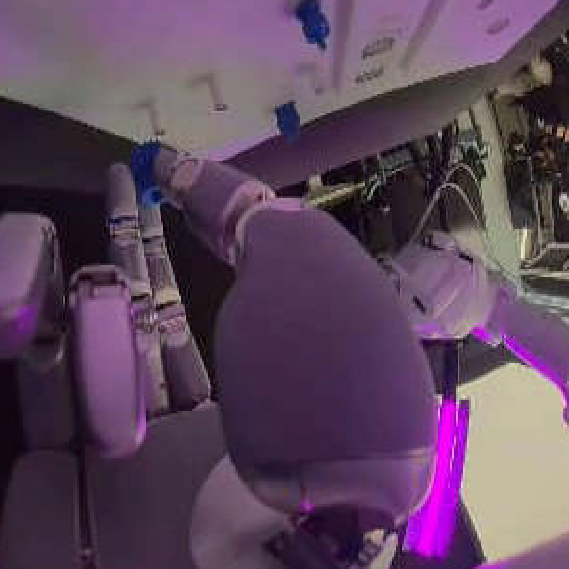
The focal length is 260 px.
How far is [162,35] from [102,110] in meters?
0.059

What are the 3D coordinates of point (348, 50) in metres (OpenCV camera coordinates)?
(0.050, -0.120, 0.144)

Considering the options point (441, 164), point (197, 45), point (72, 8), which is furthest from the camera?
point (441, 164)

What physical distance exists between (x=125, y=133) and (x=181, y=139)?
0.179 ft

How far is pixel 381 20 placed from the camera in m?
0.120

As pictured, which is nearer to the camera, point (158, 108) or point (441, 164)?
point (158, 108)

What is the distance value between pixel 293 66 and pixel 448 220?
2.350ft

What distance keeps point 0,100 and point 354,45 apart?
0.206 metres

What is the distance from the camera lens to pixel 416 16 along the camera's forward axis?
4.81 inches

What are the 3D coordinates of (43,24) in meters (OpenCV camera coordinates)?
(-0.083, -0.078, 0.046)

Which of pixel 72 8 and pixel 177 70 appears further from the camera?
pixel 177 70

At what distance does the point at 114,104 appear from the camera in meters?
0.113

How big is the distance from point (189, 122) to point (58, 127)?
0.317ft

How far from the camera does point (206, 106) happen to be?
162mm

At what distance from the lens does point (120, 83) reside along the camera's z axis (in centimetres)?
10.0

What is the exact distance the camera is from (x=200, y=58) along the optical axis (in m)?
0.114

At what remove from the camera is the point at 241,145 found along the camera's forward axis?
0.854ft

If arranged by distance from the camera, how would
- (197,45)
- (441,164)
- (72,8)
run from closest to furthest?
1. (72,8)
2. (197,45)
3. (441,164)

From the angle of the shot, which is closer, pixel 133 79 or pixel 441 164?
pixel 133 79

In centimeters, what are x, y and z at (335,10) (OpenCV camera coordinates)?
(3.6, -11.8, 11.2)

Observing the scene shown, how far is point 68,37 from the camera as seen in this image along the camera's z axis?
0.191 ft

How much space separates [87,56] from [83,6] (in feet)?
0.086

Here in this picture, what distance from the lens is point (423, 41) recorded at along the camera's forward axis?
0.154m
